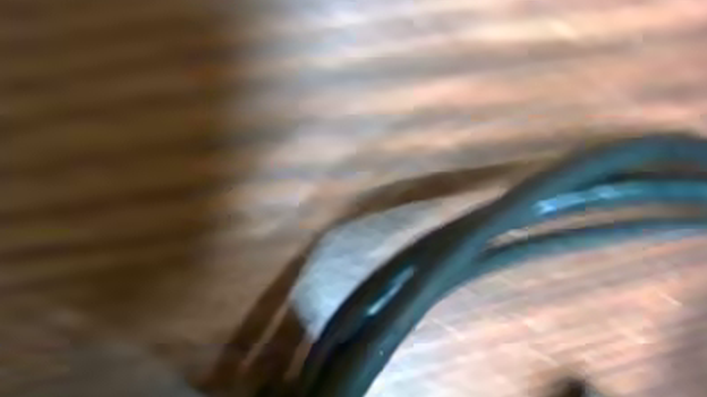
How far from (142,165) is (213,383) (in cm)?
3.7

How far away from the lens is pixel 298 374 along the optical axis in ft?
0.303

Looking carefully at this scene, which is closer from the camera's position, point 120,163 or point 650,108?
point 120,163

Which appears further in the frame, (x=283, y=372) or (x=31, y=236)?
(x=283, y=372)

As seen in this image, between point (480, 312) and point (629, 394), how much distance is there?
0.148 ft

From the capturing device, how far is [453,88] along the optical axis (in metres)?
0.085

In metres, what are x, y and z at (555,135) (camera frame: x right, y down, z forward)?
(0.031, -0.010, 0.094)

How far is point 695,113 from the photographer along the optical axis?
10.2 cm

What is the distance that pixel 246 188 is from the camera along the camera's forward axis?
0.261ft

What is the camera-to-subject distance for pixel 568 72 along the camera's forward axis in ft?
0.298

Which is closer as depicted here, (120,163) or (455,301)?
(120,163)

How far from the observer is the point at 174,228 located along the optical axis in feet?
0.256

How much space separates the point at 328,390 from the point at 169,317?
0.025 meters

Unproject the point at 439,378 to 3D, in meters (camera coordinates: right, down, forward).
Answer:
(0.015, 0.032, 0.103)

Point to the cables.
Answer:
(541, 206)

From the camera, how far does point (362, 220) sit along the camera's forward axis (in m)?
0.087

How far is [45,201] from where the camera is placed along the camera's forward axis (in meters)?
0.071
